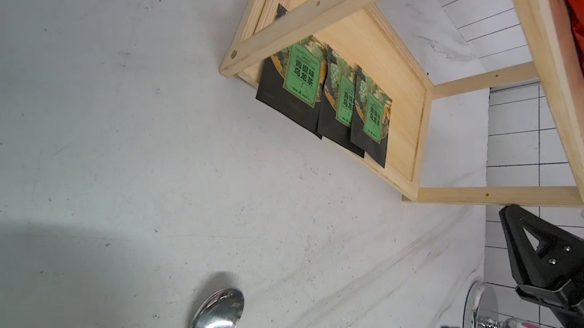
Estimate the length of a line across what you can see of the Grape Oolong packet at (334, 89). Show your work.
Actual size ≈ 9.8 cm
Edges: (330, 47), (341, 145)
Apparent size = √((341 − 330)² + (145 − 47)²) = 99 px
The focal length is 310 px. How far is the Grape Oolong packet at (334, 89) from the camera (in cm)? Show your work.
Distance = focal length × actual size / apparent size = 310 × 9.8 / 99 = 30.7 cm
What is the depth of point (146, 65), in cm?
21.2
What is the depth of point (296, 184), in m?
0.308
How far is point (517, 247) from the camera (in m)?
0.315
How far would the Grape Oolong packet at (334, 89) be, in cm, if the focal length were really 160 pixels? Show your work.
Distance = focal length × actual size / apparent size = 160 × 9.8 / 99 = 15.8 cm
